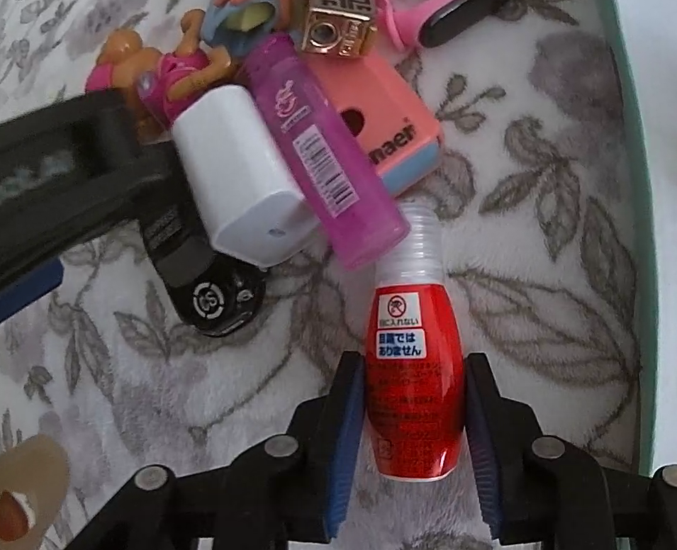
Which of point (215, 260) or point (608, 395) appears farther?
point (215, 260)

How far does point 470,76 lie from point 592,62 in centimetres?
4.4

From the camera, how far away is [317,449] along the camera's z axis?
0.08 meters

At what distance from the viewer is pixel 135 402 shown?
0.543 feet

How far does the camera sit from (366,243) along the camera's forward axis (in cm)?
10.7

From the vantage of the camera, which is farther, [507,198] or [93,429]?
[93,429]

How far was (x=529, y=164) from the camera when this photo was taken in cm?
12.2

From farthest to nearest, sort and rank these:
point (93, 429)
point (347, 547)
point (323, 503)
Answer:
point (93, 429), point (347, 547), point (323, 503)

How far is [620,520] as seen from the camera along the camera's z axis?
0.06m

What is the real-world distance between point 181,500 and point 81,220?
0.177 feet

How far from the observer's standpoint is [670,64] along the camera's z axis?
0.340 feet

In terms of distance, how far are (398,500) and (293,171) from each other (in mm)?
106

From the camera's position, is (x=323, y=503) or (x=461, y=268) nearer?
(x=323, y=503)

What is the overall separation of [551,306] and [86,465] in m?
0.22

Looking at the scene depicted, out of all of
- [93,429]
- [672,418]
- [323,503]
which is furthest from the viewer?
[93,429]

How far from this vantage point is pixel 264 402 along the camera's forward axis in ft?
0.48

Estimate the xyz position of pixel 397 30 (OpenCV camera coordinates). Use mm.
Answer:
(17, -82, 128)

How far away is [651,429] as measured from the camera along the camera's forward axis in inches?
3.10

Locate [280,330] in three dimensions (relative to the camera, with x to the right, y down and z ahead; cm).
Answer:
(-2.0, 1.9, 14.5)

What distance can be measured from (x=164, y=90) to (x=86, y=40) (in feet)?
0.46

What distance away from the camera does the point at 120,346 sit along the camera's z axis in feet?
0.56

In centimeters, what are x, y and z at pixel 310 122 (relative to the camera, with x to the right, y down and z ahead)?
(-0.9, -4.2, 11.4)

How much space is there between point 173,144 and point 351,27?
0.07 m
